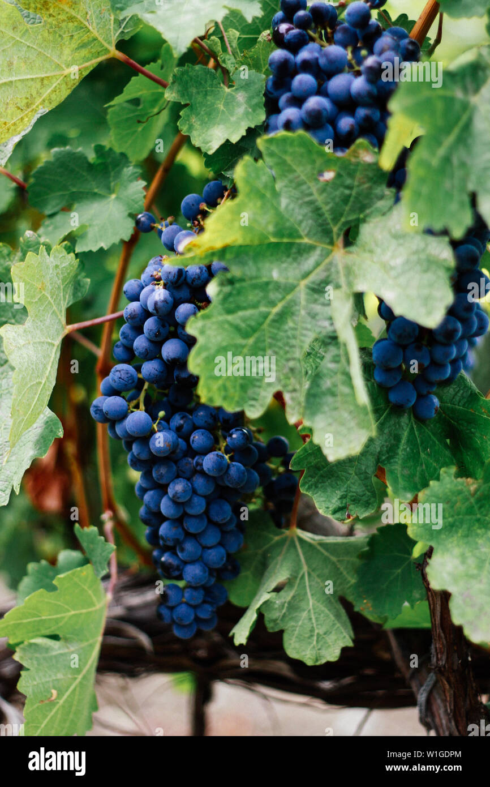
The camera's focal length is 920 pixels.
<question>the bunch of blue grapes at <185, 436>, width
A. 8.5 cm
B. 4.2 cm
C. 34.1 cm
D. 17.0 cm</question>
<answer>A. 8.5 cm</answer>
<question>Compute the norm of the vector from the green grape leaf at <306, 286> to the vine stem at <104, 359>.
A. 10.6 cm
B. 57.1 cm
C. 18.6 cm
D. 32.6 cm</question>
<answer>C. 18.6 cm</answer>
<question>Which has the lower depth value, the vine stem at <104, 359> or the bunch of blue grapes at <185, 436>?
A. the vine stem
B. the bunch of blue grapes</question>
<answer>B. the bunch of blue grapes</answer>
